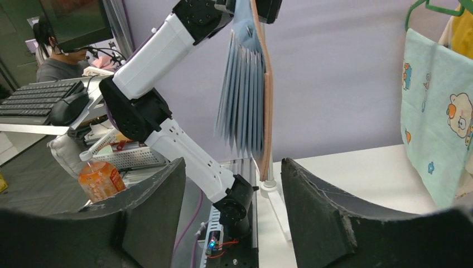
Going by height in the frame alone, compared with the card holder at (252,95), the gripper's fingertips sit lower.
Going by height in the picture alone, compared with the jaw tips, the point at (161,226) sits lower.
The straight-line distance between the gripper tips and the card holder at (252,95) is 0.050m.
